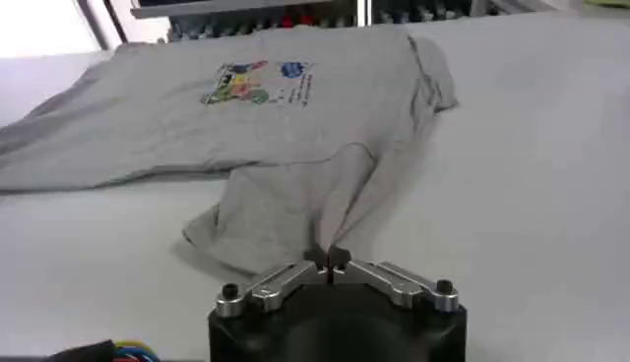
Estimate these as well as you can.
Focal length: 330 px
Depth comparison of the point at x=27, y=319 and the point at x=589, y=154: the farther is the point at x=589, y=154.
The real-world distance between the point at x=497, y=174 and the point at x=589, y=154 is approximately 3.4 in.
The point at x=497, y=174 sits 10.7 in from the camera.
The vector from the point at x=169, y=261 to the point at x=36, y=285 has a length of 4.1 in.
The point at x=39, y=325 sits 8.8 in from the camera.
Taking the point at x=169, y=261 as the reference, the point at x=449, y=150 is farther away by 2.0 in.
